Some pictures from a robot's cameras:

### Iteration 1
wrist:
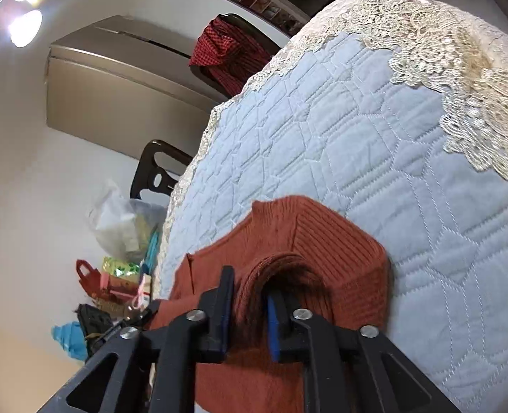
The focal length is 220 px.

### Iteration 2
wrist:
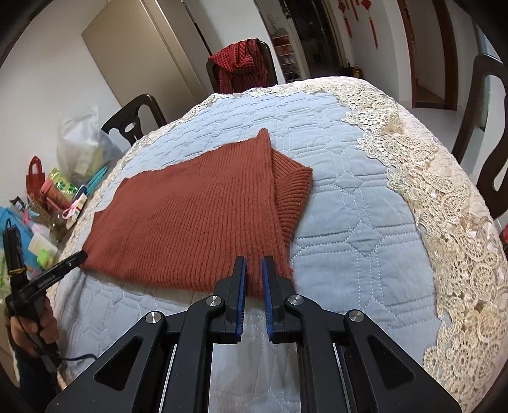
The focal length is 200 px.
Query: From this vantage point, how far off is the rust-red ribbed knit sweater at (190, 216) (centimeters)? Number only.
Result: 18.5
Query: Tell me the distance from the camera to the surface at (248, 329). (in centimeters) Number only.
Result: 11.5
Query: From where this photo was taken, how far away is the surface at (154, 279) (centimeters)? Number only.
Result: 15.3
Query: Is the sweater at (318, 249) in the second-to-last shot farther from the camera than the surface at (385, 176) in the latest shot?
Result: nope
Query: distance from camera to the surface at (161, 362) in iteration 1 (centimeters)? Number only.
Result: 4.9
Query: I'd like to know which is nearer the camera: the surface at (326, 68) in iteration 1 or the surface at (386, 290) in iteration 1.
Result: surface at (386, 290) in iteration 1
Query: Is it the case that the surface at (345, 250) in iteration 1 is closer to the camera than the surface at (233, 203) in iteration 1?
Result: yep
